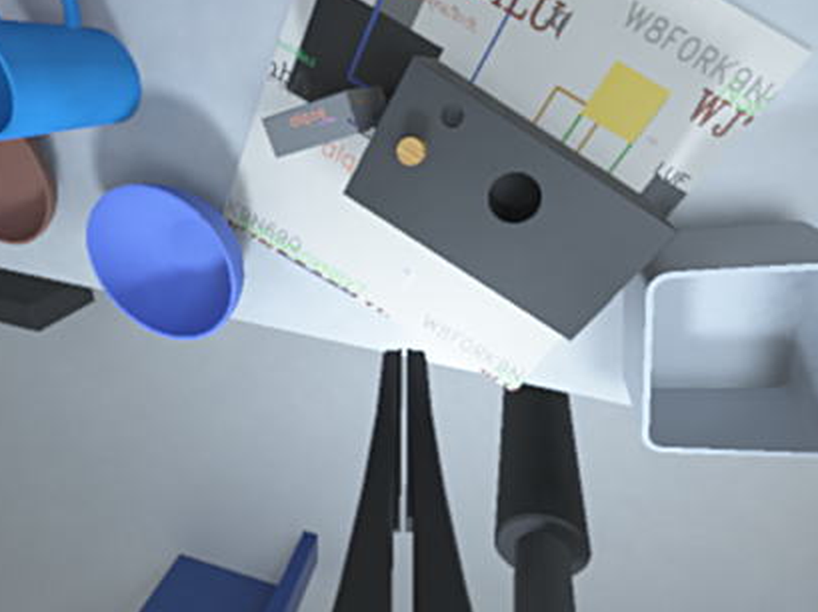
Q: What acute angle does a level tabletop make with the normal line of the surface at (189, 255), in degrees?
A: 90°
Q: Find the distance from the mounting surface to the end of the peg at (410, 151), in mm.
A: 10 mm
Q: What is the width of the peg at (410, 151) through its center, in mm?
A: 15 mm
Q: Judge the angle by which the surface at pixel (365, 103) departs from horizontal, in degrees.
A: 90°
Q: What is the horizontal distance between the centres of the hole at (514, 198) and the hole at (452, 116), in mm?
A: 56 mm
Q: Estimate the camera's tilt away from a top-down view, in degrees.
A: 31°
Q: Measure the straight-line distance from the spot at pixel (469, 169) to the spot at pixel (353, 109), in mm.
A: 74 mm
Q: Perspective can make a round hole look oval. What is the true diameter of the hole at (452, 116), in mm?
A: 12 mm
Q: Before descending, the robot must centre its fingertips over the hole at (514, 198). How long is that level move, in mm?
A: 27 mm
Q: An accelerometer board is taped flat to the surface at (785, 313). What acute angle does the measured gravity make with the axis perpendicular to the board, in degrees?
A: 0°
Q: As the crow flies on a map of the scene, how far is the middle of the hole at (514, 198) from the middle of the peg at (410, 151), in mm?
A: 63 mm
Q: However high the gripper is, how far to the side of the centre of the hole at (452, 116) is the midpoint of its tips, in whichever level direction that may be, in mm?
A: 49 mm
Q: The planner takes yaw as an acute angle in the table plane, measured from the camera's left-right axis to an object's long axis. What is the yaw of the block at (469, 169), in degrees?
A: 31°
